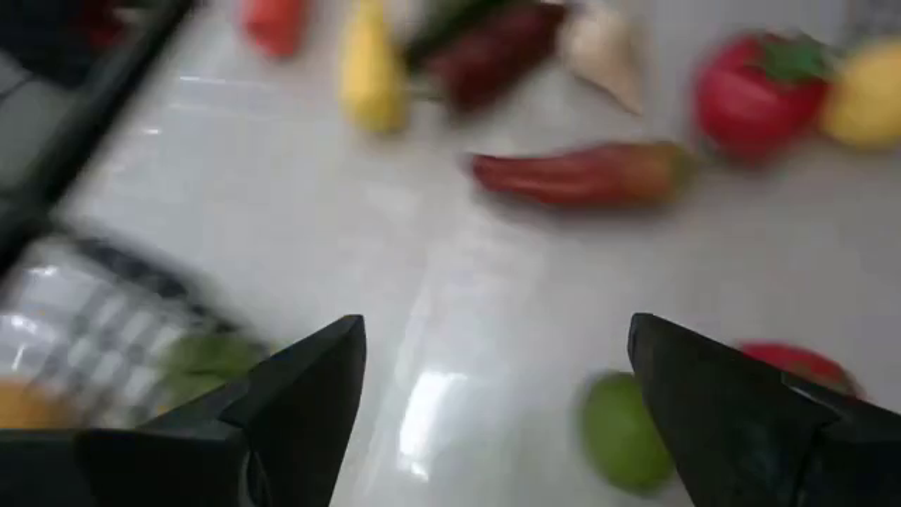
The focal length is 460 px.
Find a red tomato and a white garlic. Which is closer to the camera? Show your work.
Red tomato: at (755, 111), depth ≈ 23.2 cm
White garlic: at (596, 42), depth ≈ 29.5 cm
Depths: 23.2 < 29.5
Closer: red tomato
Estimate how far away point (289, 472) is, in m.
0.07
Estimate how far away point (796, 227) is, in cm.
25.9
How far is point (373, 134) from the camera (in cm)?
32.6
